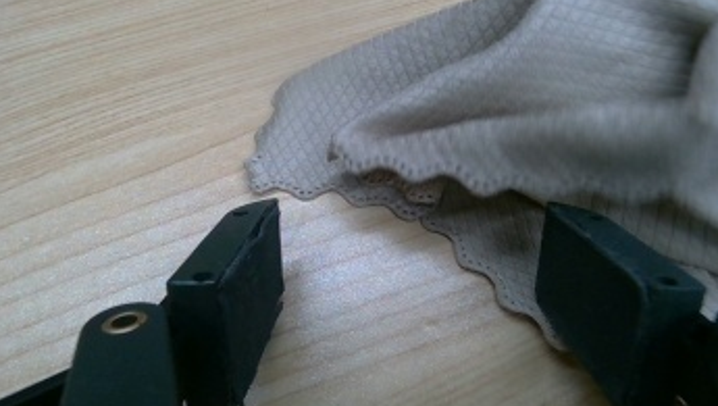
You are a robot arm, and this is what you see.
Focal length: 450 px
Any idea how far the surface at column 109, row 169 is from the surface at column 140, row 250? 29 millimetres
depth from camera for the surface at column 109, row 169 125 millimetres
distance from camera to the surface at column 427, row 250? 112 millimetres
